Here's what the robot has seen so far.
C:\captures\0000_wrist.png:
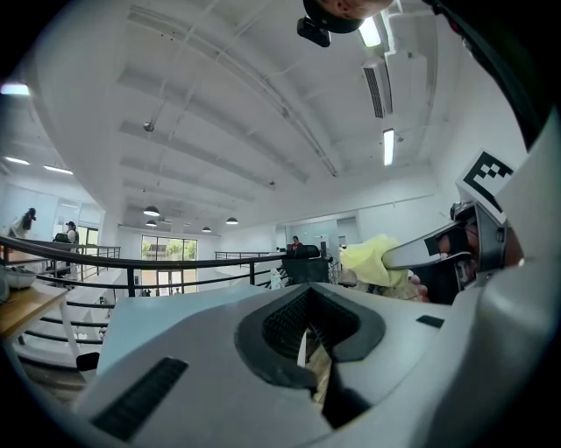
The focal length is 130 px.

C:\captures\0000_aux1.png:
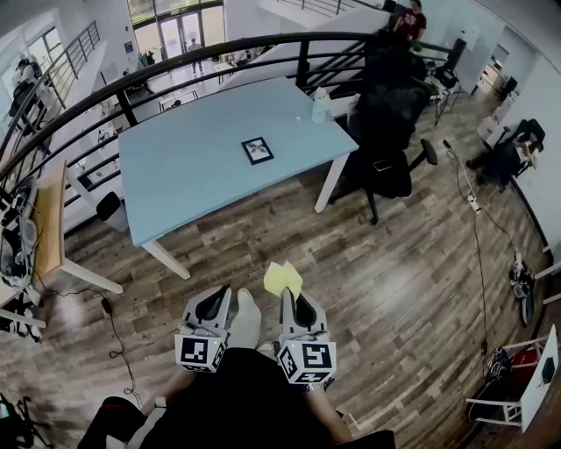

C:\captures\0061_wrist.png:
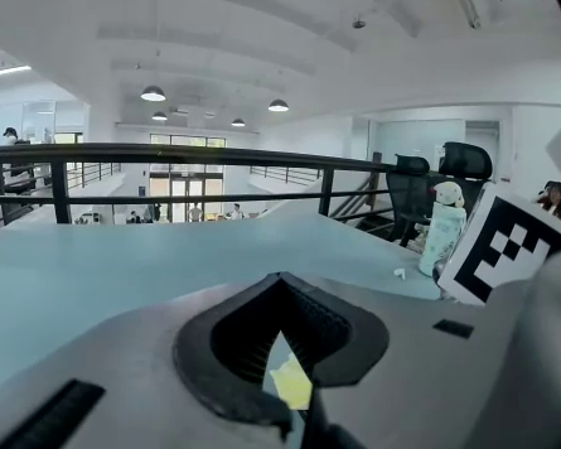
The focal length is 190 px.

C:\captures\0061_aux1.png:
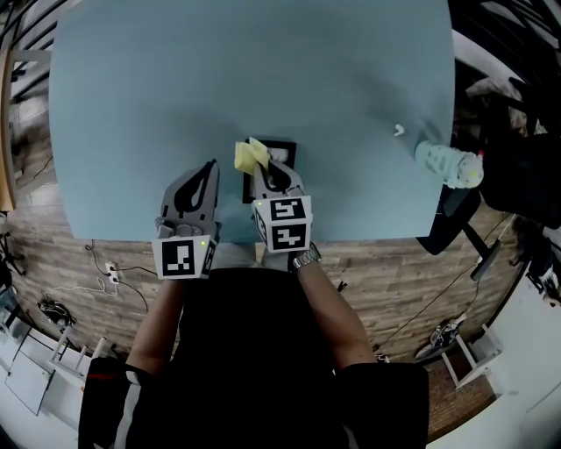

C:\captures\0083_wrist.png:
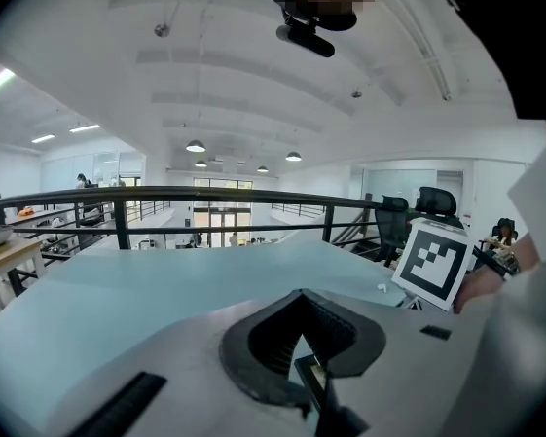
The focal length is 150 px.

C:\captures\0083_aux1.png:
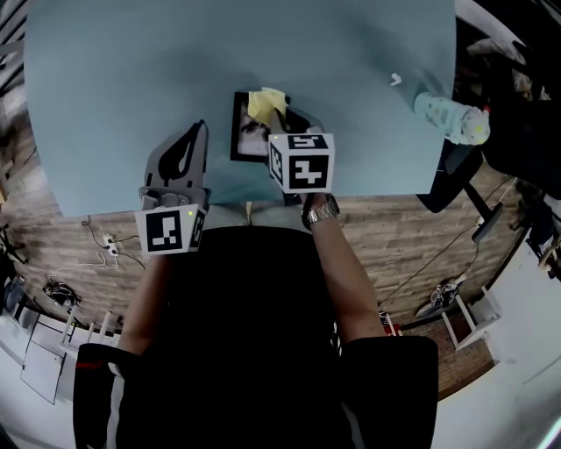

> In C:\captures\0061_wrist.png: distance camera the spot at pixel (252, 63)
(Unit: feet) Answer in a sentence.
The distance between the lens and the spot at pixel (252, 63) is 12.9 feet.
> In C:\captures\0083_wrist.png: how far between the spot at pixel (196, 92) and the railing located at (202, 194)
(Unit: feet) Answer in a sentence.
Measured point to point, the spot at pixel (196, 92) and the railing located at (202, 194) are 14.3 feet apart.
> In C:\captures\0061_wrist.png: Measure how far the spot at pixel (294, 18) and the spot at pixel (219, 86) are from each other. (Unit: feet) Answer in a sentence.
From the spot at pixel (294, 18) to the spot at pixel (219, 86) it is 10.9 feet.
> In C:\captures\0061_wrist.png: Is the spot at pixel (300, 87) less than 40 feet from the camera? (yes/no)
Yes
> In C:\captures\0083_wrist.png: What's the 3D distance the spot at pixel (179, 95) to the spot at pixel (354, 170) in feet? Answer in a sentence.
The segment joining the spot at pixel (179, 95) and the spot at pixel (354, 170) has a length of 20.9 feet.
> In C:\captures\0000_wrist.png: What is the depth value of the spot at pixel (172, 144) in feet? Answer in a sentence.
The spot at pixel (172, 144) has a depth from the camera of 8.9 feet.
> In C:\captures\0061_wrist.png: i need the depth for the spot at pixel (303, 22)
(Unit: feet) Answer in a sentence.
The estimated depth of the spot at pixel (303, 22) from the camera is 8.4 feet.
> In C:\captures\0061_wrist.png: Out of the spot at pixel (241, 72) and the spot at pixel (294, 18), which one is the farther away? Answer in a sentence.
Between the spot at pixel (241, 72) and the spot at pixel (294, 18), the more distant from the lens is the spot at pixel (241, 72).
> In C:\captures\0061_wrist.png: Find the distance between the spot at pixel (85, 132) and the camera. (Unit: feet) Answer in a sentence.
The camera is separated from the spot at pixel (85, 132) by 9.2 feet.
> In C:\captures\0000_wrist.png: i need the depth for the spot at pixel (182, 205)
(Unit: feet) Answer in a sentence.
The distance between the camera and the spot at pixel (182, 205) comes out to 18.9 feet.
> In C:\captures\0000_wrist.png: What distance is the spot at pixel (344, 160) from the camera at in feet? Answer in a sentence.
Relative to the camera, the spot at pixel (344, 160) sits at a depth of 11.8 feet.
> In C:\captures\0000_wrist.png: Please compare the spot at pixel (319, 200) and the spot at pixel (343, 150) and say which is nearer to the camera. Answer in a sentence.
Between the spot at pixel (319, 200) and the spot at pixel (343, 150), the lens is nearest to the spot at pixel (343, 150).
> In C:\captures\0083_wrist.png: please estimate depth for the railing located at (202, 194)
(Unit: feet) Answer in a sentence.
The depth of the railing located at (202, 194) is 2.4 feet.
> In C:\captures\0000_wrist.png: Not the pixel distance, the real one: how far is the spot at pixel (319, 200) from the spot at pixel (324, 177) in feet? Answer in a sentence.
The Euclidean distance from the spot at pixel (319, 200) to the spot at pixel (324, 177) measures 2.9 feet.
